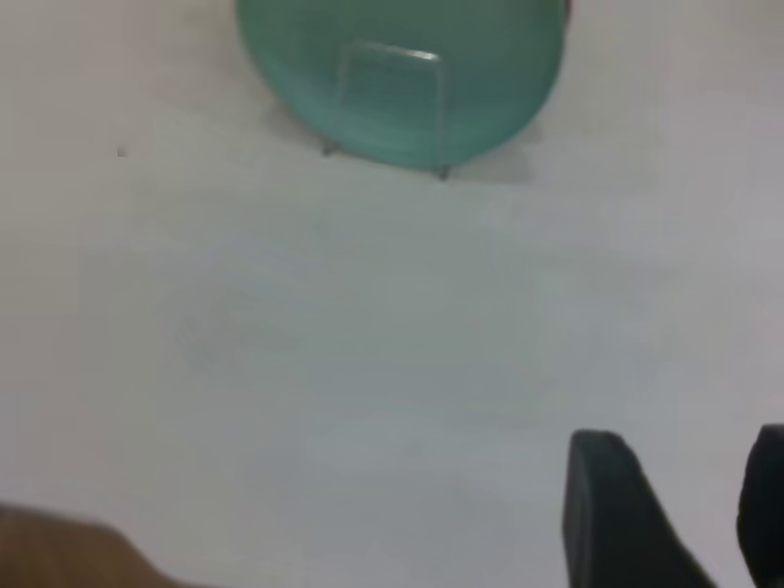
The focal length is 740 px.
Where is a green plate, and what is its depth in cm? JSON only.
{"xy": [439, 104], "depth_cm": 51.0}
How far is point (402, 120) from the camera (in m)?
0.53
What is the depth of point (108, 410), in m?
0.44
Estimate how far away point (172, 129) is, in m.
0.54
